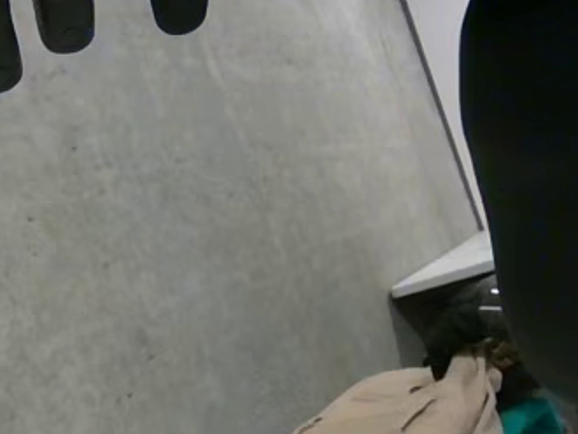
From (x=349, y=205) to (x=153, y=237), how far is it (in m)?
0.77

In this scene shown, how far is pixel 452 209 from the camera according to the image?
2.52 meters

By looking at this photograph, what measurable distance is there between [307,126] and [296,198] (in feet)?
0.80

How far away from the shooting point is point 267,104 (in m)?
1.51

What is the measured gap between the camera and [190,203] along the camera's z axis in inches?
44.95

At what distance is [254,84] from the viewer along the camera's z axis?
1.49 m

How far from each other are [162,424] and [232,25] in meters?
0.90

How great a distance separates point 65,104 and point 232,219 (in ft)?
1.27

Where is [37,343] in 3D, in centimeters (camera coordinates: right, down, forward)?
(-29.5, 14.8, 77.0)

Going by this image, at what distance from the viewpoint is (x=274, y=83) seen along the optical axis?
157.4 centimetres

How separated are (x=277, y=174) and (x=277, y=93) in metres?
0.22

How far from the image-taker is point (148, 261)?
99.7 centimetres

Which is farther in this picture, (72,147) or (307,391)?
(307,391)

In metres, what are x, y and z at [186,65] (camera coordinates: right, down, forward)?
(-0.189, -0.275, 1.277)

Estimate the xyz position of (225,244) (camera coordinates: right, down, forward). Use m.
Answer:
(-0.112, 0.048, 1.192)

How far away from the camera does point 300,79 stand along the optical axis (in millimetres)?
1703

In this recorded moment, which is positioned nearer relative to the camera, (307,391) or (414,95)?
(307,391)

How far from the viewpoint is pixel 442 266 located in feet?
6.39

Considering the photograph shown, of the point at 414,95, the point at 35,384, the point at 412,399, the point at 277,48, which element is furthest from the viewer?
the point at 414,95

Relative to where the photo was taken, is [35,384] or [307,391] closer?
[35,384]

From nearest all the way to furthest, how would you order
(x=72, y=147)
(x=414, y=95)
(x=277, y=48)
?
(x=72, y=147)
(x=277, y=48)
(x=414, y=95)

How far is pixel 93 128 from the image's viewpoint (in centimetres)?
99.2

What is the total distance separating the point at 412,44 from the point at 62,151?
2051 mm
